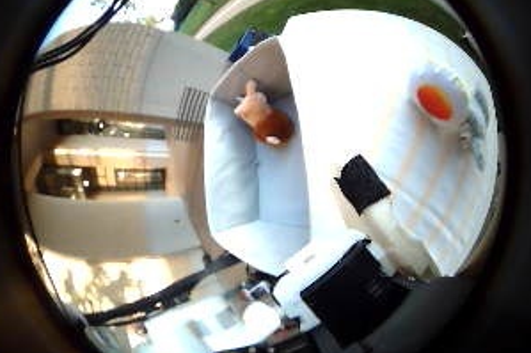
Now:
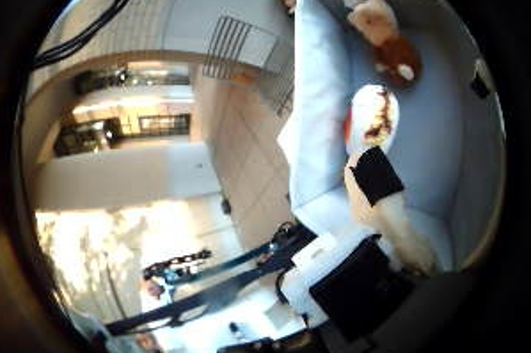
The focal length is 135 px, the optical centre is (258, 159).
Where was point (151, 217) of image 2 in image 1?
[132, 273]
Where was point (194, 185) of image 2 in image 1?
[172, 240]
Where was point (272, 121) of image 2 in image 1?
hidden
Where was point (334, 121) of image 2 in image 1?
[234, 181]
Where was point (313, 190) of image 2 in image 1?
[226, 223]
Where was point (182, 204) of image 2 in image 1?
[161, 261]
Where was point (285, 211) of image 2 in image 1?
hidden
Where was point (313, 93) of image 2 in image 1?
[216, 169]
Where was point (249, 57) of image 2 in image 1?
hidden
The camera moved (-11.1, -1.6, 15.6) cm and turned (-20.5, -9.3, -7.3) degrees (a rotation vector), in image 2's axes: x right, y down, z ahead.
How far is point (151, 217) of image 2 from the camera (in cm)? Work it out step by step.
Match in image 1: (132, 273)
Lens distortion: too large to triangulate
Depth by eye ≈ 226.8 cm
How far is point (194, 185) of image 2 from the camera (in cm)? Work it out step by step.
Match in image 1: (172, 240)
Lens distortion: too large to triangulate
Depth by eye ≈ 318.7 cm
